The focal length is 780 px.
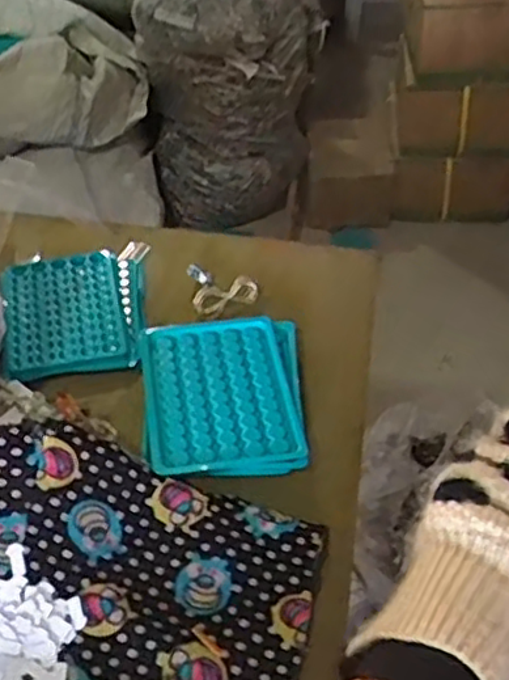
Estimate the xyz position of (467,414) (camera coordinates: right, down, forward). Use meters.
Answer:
(0.324, 0.114, 1.218)

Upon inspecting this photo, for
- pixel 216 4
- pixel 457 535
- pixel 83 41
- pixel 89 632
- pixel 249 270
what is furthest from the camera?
pixel 83 41

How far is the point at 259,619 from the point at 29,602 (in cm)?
12.6

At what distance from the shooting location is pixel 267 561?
1.464ft

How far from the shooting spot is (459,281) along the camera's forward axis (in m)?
1.971

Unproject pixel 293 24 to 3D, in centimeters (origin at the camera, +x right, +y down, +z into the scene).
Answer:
(8.5, -69.7, 175.6)

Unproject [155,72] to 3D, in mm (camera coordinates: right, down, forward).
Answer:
(-232, -618, 1817)

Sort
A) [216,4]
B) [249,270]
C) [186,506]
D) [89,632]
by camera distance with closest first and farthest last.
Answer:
1. [89,632]
2. [186,506]
3. [249,270]
4. [216,4]

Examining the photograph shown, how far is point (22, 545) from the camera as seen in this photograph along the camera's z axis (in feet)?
1.412

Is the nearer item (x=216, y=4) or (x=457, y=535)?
(x=457, y=535)

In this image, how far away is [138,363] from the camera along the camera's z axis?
55.8 cm

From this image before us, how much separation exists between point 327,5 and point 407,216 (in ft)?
3.754

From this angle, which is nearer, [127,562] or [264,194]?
[127,562]

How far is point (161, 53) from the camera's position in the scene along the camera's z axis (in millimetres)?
1745

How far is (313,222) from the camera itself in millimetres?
1918

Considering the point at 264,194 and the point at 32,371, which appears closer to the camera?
the point at 32,371

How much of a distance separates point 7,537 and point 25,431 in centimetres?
6.0

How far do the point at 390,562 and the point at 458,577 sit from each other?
760mm

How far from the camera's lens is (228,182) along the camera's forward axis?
1858 mm

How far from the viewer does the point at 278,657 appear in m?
0.410

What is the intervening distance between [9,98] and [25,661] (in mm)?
1445

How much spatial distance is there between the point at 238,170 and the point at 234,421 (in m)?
1.409

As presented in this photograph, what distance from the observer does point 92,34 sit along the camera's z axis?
1.867m
